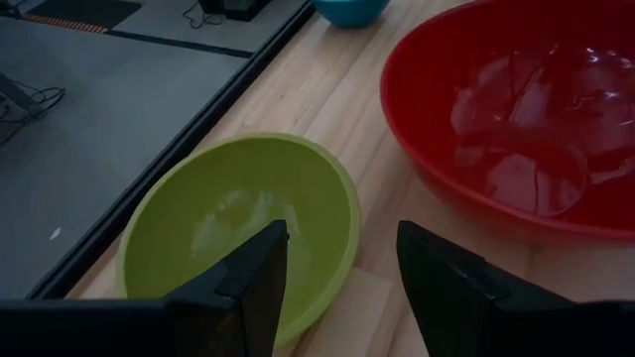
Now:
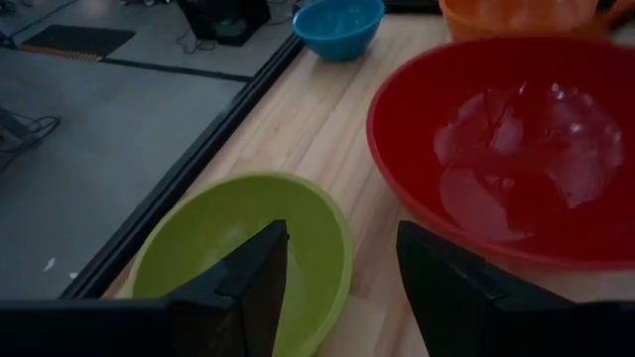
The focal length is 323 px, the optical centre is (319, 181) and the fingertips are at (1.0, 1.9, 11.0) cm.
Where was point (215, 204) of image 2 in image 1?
[215, 167]
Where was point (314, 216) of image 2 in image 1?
[321, 180]
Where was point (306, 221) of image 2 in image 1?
[312, 186]
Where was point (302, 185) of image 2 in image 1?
[309, 149]
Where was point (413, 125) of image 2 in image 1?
[428, 89]
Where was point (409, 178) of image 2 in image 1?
[424, 143]
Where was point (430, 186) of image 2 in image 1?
[445, 155]
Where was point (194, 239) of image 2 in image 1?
[192, 203]
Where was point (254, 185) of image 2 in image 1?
[258, 148]
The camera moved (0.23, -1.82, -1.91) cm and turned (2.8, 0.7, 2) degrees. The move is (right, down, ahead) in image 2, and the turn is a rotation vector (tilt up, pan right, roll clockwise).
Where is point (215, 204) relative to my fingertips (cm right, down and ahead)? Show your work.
Match in image 1: (215, 167)
Lens distortion: small
Without the rotation = (215, 167) rotated by (-2.8, -0.7, -2) degrees = (211, 186)
Disparity in y = 186 - 204 = -18 px
Pixels from centre = 186 - 181 = 5 px
Depth = (focal length * move down - pixels from centre * move ahead) / disparity = (323 * (-1.82) - 5 * (-1.91)) / (-18) = (-587.86 - (-9.55)) / (-18) = -578.31 / (-18) = 32.1 cm
Right of the camera = (x - centre x) * depth / focal length = (215 - 319) * 32.1 / 323 = -10.3 cm
Down from the camera = (y - centre y) * depth / focal length = (204 - 181) * 32.1 / 323 = 2.3 cm
Offset = (right, down, depth) - fingertips = (-10.3, 2.3, 32.1) - (1.0, 1.9, 11.0) = (-11.3, 0.4, 21.1) cm
Is that point where the fingertips would close? no
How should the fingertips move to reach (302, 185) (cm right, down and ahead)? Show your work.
Match in image 1: (309, 149)
Lens distortion: small
Without the rotation = (309, 149) rotated by (-2.8, -0.7, -2) degrees = (304, 165)
Disparity in y = 165 - 185 = -20 px
Pixels from centre = 165 - 181 = -16 px
Depth = (focal length * move down - pixels from centre * move ahead) / disparity = (323 * (-1.82) - (-16) * (-1.91)) / (-20) = (-587.86 - 30.56) / (-20) = -618.42 / (-20) = 30.9 cm
Right of the camera = (x - centre x) * depth / focal length = (302 - 319) * 30.9 / 323 = -1.6 cm
Down from the camera = (y - centre y) * depth / focal length = (185 - 181) * 30.9 / 323 = 0.4 cm
Offset = (right, down, depth) - fingertips = (-1.6, 0.4, 30.9) - (1.0, 1.9, 11.0) = (-2.6, -1.5, 19.9) cm
Is that point where the fingertips would close? no
